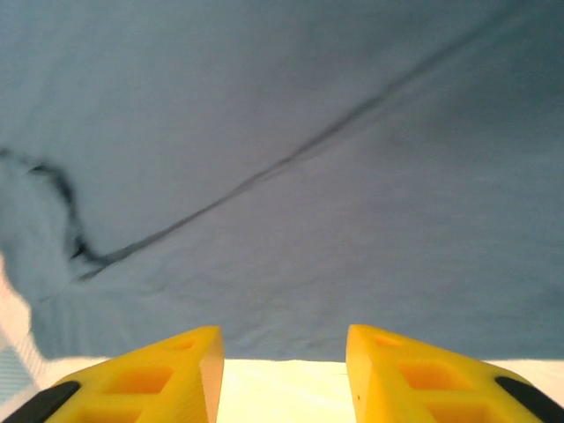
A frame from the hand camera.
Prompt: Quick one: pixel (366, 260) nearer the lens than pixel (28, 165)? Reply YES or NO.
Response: YES.

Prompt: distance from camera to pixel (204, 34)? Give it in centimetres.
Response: Depth: 16.6cm.

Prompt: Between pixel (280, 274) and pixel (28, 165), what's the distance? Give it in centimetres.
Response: They're about 26.8cm apart.

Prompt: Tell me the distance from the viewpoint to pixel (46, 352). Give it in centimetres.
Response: I'd estimate 51.7cm.

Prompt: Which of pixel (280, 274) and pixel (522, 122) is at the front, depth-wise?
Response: Pixel (522, 122) is in front.

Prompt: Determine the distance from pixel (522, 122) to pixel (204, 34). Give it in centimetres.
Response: It comes to 13.9cm.

